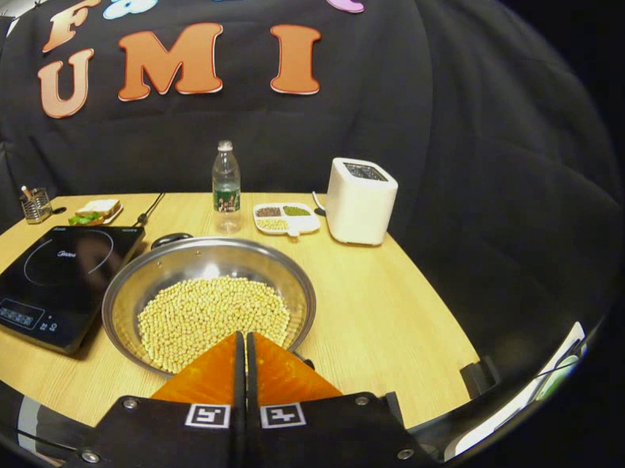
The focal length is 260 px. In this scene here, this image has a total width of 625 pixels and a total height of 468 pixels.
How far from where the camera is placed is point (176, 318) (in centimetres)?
28.6

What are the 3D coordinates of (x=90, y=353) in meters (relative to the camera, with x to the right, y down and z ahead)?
(-0.258, 0.181, 0.192)

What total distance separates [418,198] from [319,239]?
23.69 inches

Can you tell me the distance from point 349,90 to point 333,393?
0.90m

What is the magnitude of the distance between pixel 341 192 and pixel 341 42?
2.124ft

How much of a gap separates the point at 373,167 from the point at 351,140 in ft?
0.95

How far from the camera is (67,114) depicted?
1.514 feet

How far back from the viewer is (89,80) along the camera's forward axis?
1.442 ft

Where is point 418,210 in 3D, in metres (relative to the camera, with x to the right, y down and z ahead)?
(0.437, -0.099, 0.967)

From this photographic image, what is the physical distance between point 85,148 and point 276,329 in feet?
2.97

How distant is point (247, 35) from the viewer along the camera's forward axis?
0.55m

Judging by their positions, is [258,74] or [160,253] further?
[258,74]

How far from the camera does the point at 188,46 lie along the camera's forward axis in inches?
20.30

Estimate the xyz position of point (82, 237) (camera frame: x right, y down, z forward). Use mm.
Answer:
(-425, 13, 334)

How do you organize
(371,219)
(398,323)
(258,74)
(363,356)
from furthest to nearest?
1. (258,74)
2. (371,219)
3. (398,323)
4. (363,356)

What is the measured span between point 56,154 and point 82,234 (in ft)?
1.96

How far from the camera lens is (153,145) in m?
0.66

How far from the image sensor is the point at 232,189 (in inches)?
19.39

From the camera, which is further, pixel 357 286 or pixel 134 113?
pixel 134 113

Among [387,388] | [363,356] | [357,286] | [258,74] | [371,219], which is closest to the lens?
[387,388]

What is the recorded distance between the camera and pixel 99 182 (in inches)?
25.82

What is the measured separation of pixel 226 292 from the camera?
35.1cm
